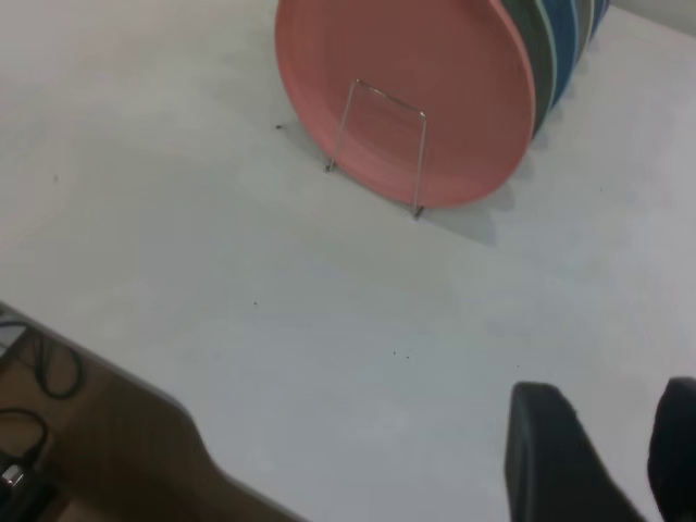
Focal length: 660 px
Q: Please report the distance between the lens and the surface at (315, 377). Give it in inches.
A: 17.6in.
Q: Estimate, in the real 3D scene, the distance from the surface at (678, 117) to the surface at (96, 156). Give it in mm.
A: 507mm.
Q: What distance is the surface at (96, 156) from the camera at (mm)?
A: 531mm.
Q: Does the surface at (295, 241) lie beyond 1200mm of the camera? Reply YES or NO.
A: NO.
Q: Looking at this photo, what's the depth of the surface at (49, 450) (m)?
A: 1.333m.
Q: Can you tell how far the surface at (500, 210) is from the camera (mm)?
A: 534mm.
